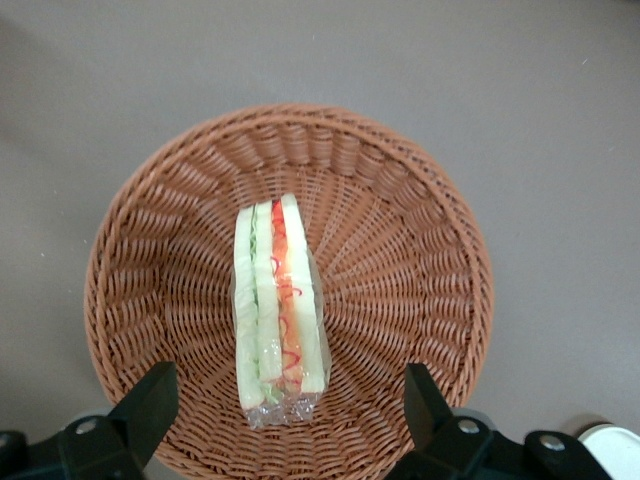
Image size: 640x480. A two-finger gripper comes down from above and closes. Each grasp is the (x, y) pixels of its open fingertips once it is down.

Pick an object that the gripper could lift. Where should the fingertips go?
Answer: [[221, 314], [336, 292]]

